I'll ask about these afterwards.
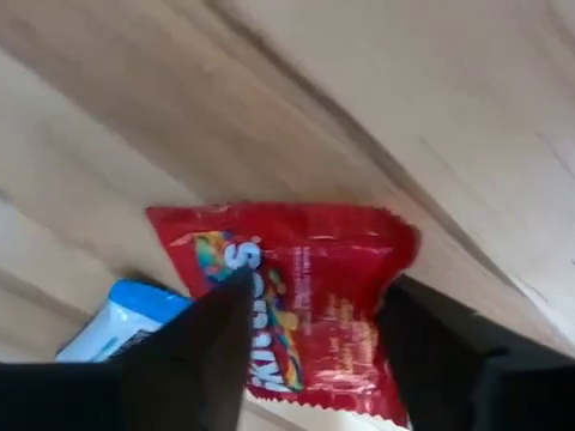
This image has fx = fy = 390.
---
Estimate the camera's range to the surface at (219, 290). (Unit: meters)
0.086 meters
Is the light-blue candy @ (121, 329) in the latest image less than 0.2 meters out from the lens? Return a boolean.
True
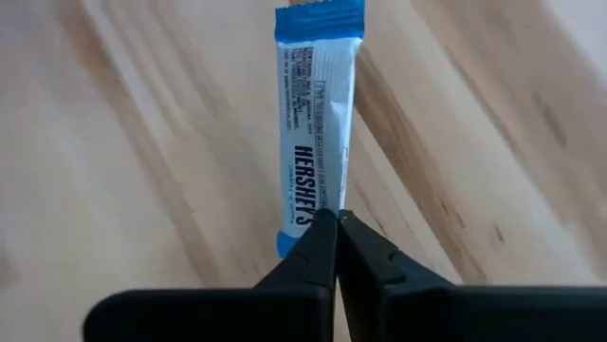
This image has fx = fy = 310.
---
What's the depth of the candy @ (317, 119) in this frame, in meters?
0.103 meters
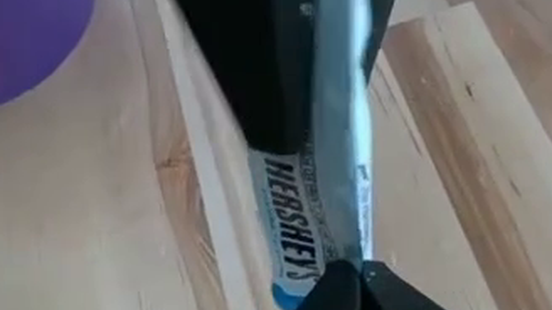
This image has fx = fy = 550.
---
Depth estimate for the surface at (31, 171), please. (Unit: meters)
0.233 meters
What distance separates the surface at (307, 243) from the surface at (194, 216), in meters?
0.104 meters
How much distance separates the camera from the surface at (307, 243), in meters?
0.113 meters
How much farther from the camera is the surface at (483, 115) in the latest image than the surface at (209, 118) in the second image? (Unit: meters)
0.070 meters
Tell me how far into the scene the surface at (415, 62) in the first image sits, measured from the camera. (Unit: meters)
0.070 meters
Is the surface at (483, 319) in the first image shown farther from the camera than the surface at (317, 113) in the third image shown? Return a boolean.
False
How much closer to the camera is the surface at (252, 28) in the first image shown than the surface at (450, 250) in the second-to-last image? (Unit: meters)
0.054 meters
